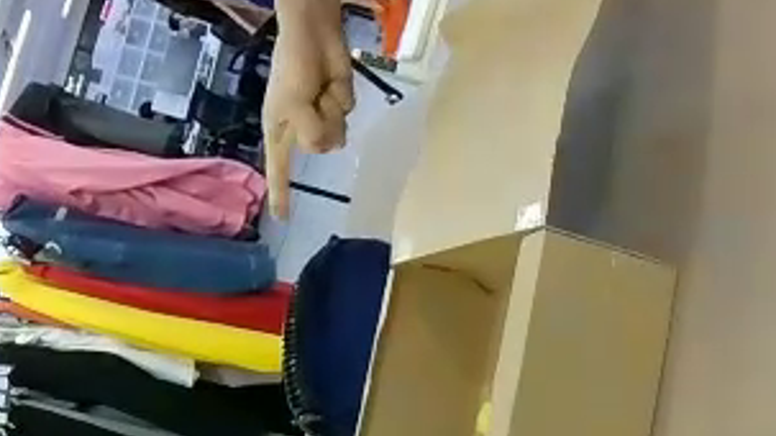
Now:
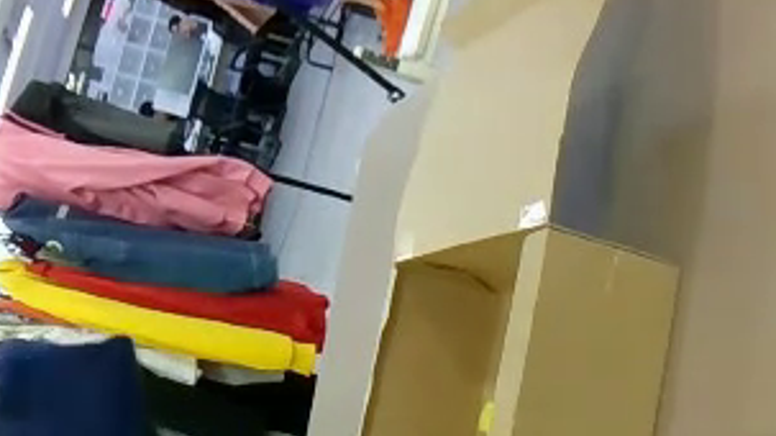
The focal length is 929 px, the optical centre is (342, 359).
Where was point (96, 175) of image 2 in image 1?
[94, 177]
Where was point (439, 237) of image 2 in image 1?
[436, 238]
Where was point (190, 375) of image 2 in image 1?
[188, 377]
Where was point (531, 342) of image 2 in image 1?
[528, 344]
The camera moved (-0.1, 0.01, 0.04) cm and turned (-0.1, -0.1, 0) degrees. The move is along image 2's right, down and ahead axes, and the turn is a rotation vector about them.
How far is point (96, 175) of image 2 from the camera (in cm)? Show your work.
Match in image 1: (94, 177)
Lens distortion: too large to triangulate
Depth ≈ 216.4 cm
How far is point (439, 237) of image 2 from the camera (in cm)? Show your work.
Match in image 1: (436, 238)
Lens distortion: small
Without the rotation = (436, 238) rotated by (0.1, 0.1, 0) degrees = (438, 236)
Disparity in x = 438 - 439 = -1 px, too small to triangulate
Depth ≈ 60.0 cm
